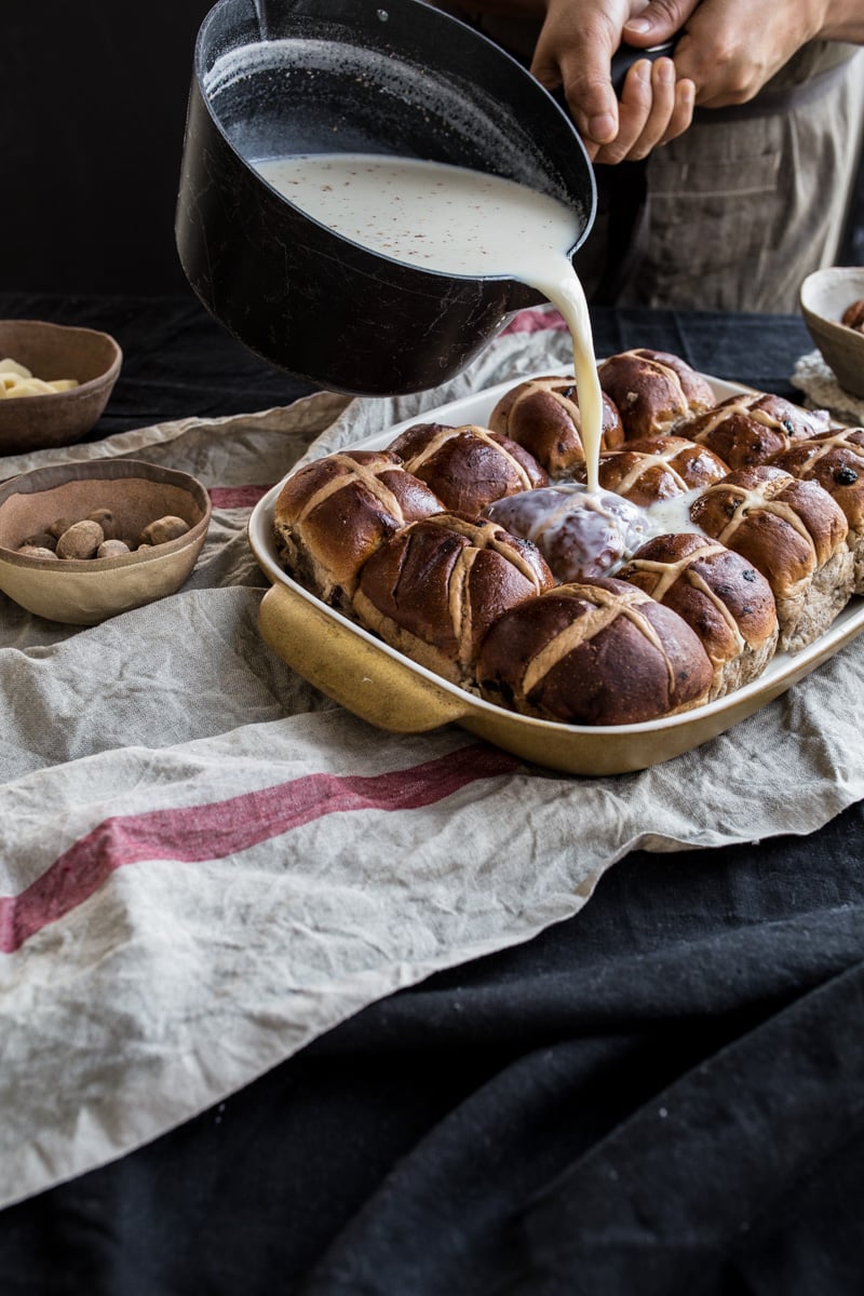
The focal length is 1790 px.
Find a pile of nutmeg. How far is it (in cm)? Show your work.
Position in the image: (98, 537)
Endpoints: (18, 545), (188, 527)
Size in pixels = √((188 − 18)² + (545 − 527)²) = 171 px
Physical size ≈ 6.7 cm
Depth = focal length × physical size / size in pixels = 1790 × 6.7 / 171 = 70.1 cm
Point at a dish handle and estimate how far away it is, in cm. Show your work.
Position in the image: (354, 667)
Endpoints: (260, 608), (449, 721)
Size in pixels = √((449 − 260)² + (721 − 608)²) = 220 px
Physical size ≈ 7.8 cm
Depth = focal length × physical size / size in pixels = 1790 × 7.8 / 220 = 63.5 cm
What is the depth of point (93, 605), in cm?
68.4
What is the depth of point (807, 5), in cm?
82.1
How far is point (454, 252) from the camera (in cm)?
66.3
